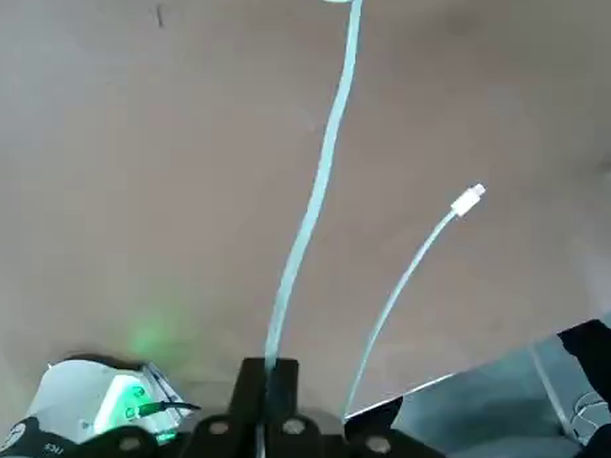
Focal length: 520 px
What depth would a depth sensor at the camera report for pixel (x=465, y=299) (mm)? 576
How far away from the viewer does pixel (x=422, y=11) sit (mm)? 452
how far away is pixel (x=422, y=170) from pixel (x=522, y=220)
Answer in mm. 119
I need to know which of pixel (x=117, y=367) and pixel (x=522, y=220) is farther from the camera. pixel (x=117, y=367)
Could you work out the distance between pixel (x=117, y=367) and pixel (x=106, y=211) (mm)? 225
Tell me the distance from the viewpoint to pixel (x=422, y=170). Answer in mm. 515
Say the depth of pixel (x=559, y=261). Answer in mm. 546
